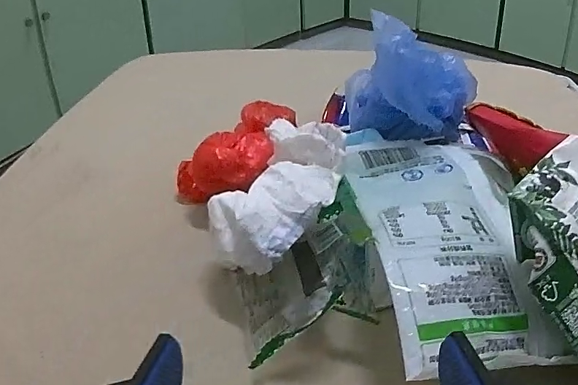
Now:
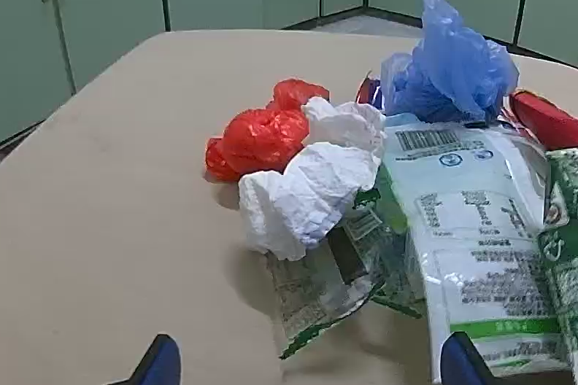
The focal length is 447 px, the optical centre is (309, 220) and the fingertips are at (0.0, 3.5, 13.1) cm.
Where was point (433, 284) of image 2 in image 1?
[398, 289]
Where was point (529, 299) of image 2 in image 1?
[493, 298]
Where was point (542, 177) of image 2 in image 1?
[502, 186]
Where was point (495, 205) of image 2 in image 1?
[456, 213]
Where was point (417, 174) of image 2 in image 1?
[379, 190]
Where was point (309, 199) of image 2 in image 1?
[273, 216]
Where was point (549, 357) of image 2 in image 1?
[519, 352]
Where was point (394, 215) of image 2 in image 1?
[356, 227]
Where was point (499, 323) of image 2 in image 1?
[466, 322]
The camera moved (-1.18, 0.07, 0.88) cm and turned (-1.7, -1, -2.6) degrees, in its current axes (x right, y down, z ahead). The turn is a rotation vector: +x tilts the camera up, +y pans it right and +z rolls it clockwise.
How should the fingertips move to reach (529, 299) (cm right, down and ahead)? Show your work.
In image 1: (493, 298)
Lens distortion: too large to triangulate
Depth ≈ 14.8 cm
Right of the camera ≈ 8.1 cm
Down from the camera ≈ 2.9 cm
Offset = (right, down, depth) - fingertips = (8.1, 2.9, 14.8) - (0.0, 3.5, 13.1) = (8.1, -0.6, 1.7) cm
Between the fingers? no
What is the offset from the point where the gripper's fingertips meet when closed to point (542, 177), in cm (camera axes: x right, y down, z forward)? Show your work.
In image 1: (502, 186)
Lens distortion: too large to triangulate
Depth ≈ 20.0 cm
Right of the camera ≈ 11.6 cm
Down from the camera ≈ -2.1 cm
Offset = (right, down, depth) - fingertips = (11.6, -2.1, 20.0) - (0.0, 3.5, 13.1) = (11.6, -5.6, 6.9) cm
Between the fingers? no
